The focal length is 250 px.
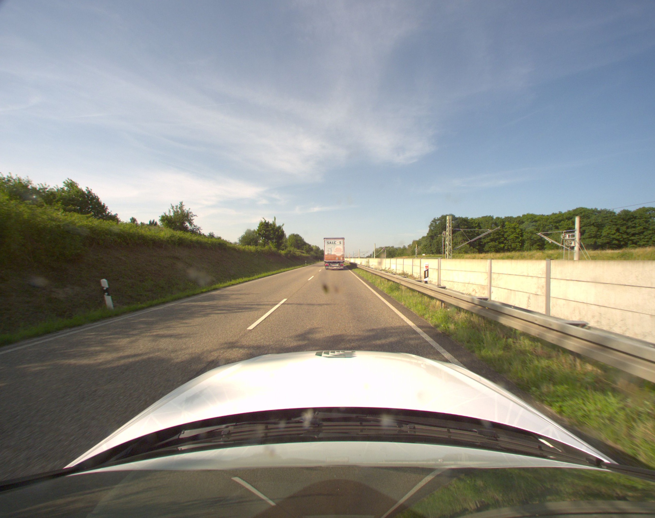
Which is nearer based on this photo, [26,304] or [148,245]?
[26,304]

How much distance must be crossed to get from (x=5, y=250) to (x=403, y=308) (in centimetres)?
1278

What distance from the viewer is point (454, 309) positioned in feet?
21.4

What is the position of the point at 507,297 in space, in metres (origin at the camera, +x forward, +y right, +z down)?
(16.70, 11.95, 2.69)

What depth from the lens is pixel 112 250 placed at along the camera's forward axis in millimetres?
12809

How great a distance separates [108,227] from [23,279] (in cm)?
574

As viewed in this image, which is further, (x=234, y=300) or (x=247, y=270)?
(x=247, y=270)

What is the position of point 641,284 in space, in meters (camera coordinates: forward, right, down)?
(9.39, 11.85, 1.02)

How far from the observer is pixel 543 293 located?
543 inches

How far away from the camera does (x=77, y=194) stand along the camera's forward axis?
27702 mm

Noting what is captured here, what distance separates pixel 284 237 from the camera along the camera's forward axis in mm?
50595

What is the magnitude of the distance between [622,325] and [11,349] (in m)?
18.3

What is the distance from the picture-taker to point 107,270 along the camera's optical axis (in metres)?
10.9

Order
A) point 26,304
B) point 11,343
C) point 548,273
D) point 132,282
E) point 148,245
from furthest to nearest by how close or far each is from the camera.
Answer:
point 148,245, point 548,273, point 132,282, point 26,304, point 11,343

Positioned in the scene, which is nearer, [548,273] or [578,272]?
[578,272]

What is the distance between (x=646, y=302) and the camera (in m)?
9.22

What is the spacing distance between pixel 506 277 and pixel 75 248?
77.2 ft

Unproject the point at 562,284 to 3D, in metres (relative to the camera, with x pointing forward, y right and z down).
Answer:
(12.67, 11.91, 1.36)

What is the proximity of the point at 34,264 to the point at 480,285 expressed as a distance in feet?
81.1

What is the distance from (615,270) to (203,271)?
2241 cm

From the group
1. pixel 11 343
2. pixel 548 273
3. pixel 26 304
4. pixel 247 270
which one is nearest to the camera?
pixel 11 343

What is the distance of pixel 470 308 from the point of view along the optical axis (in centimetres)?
506

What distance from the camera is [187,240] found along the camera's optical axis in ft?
66.5
